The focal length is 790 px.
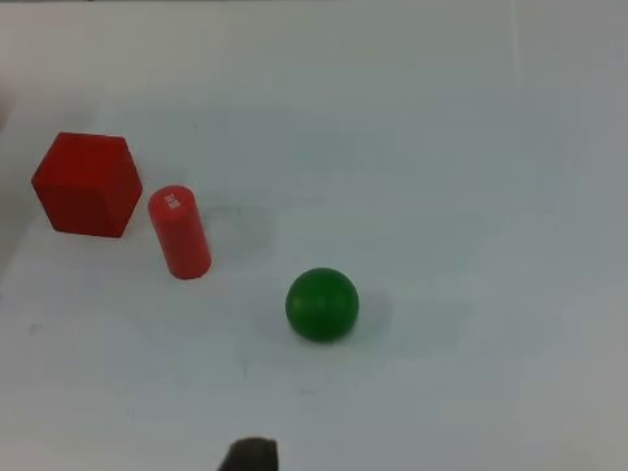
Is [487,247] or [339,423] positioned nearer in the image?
[339,423]

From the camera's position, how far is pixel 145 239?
1.779ft

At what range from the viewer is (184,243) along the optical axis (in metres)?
0.489

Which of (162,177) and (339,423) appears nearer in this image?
(339,423)

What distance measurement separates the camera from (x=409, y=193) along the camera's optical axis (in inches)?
22.00

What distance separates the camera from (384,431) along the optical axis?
1.413ft

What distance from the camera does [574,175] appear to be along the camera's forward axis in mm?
562

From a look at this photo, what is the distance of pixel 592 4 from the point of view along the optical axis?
711 millimetres

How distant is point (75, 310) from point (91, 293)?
15 mm

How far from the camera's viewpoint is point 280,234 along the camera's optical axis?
53.9 centimetres

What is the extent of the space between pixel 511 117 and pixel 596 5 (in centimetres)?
17.6

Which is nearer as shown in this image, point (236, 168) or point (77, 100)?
point (236, 168)

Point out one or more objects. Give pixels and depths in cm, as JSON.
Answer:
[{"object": "red cube", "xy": [87, 183], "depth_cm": 50.9}]

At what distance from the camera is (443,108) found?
0.623 meters

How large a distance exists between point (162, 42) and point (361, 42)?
174 mm

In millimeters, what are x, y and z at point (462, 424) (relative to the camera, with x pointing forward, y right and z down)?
(430, 82, 104)

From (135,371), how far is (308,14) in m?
0.393

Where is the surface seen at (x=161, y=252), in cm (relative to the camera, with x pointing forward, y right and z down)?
(53.4, -10.3, 1.1)
